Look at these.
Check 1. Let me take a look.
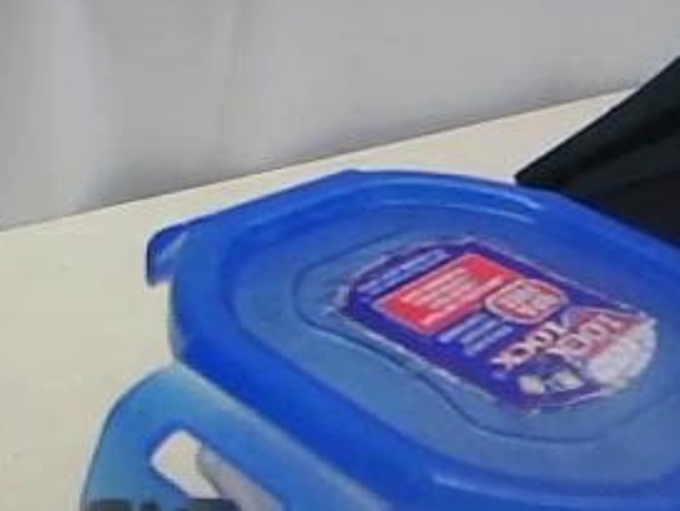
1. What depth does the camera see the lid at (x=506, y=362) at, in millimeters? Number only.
163
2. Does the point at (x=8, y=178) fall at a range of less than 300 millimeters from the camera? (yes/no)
no
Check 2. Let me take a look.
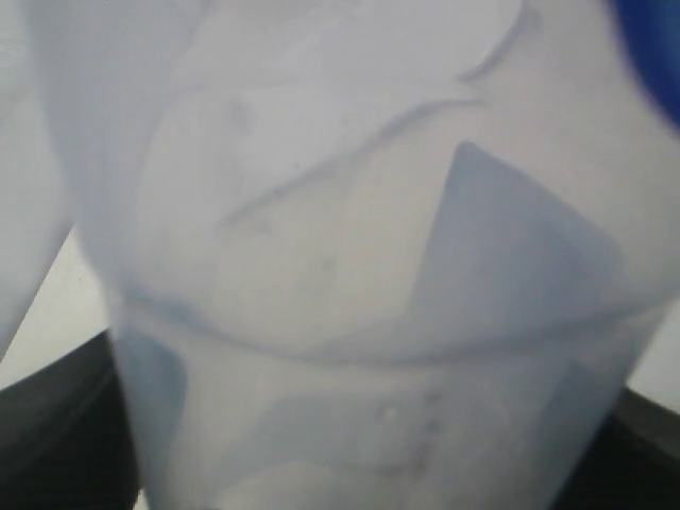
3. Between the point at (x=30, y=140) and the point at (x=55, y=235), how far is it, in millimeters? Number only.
102
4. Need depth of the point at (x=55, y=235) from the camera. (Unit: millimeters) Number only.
533
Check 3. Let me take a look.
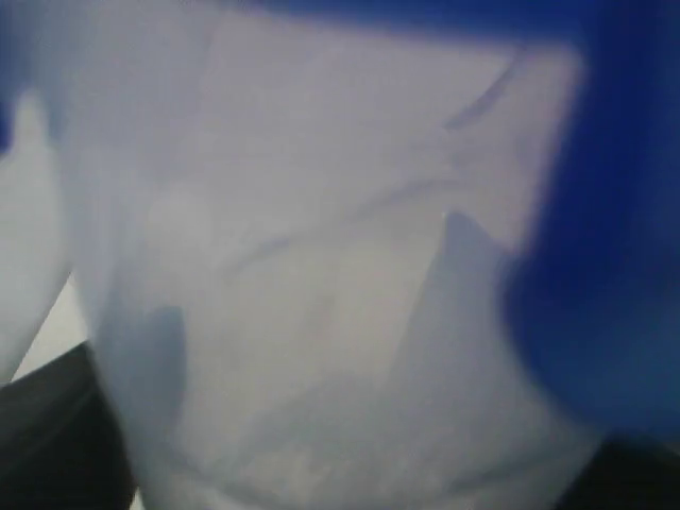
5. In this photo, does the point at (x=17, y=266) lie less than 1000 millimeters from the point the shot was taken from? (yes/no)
yes
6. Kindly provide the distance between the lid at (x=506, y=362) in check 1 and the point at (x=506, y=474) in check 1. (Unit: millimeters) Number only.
23
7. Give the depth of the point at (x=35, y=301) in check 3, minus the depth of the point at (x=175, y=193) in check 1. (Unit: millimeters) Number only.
-143
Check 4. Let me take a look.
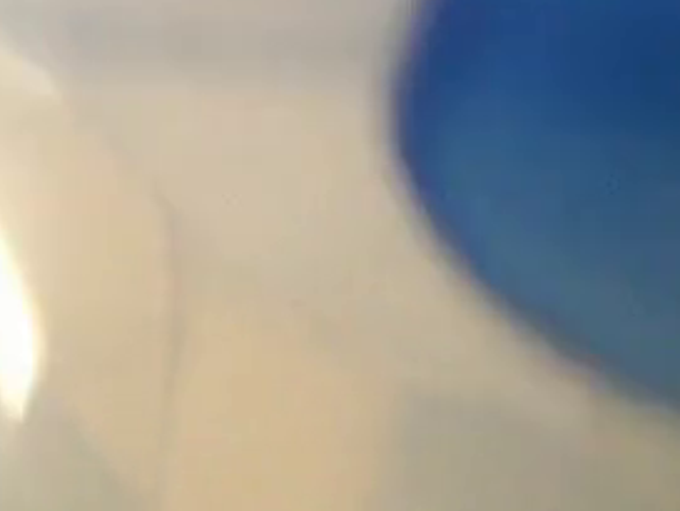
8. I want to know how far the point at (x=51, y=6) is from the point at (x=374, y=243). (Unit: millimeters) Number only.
84
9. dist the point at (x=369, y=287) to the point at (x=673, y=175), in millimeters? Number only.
60
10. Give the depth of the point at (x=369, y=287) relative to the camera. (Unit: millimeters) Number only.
238
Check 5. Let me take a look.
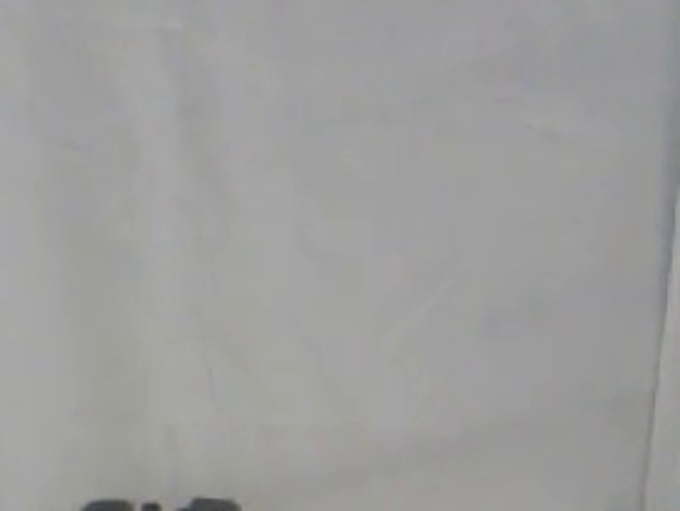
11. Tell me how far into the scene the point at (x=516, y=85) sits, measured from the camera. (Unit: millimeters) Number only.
913
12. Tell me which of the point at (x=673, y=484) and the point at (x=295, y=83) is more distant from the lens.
point at (x=673, y=484)
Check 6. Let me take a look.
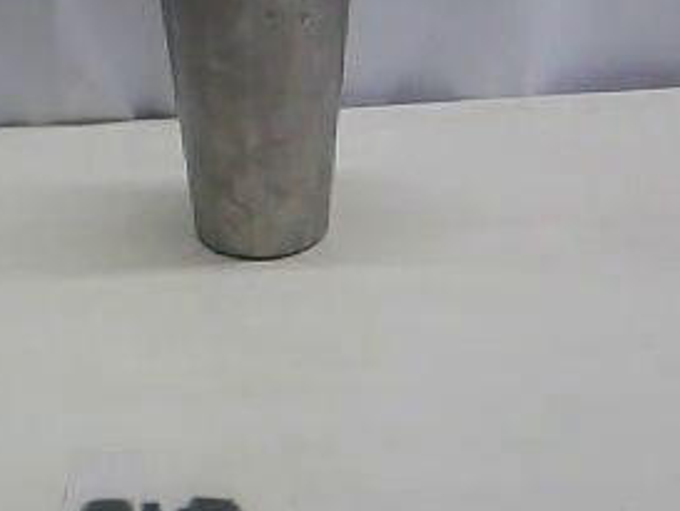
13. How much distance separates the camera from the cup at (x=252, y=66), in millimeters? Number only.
501
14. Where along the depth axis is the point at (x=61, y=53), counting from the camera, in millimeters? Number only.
667
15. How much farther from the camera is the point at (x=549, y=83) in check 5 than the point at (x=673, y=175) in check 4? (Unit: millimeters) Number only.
691
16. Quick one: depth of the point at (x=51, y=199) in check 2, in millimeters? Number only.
541
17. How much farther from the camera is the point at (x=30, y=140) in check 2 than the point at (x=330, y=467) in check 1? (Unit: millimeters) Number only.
395
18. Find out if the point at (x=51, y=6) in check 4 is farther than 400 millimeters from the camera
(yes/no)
no
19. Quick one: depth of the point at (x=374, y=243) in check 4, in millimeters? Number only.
241
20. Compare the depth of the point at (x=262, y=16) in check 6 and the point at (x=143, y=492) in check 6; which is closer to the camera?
point at (x=143, y=492) in check 6
